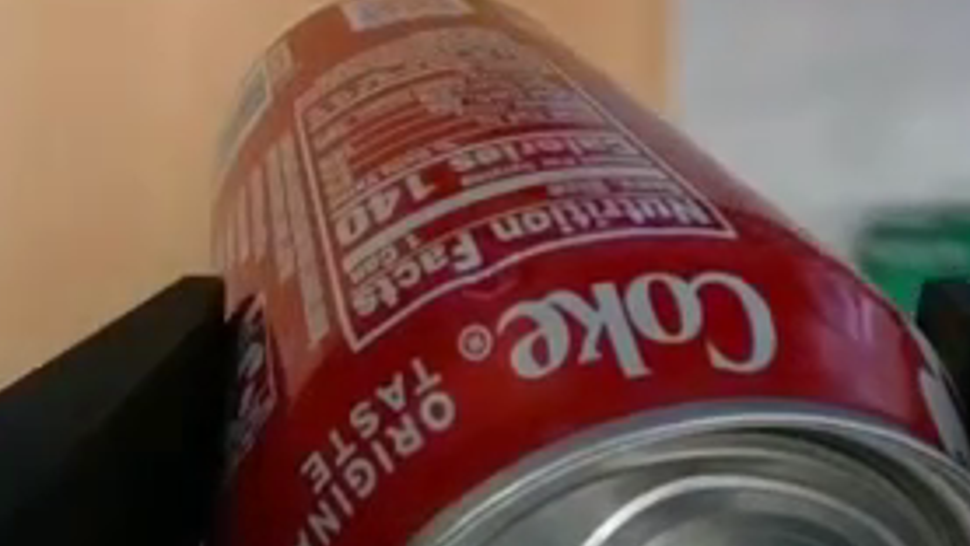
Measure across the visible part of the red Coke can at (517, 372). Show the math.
Real size ≈ 5.4 cm
Endpoints: (236, 372), (943, 372)
Size in the image = 943 - 236 = 707 px
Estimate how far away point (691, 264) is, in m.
0.08
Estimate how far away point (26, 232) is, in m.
0.23
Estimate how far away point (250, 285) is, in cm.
10.2
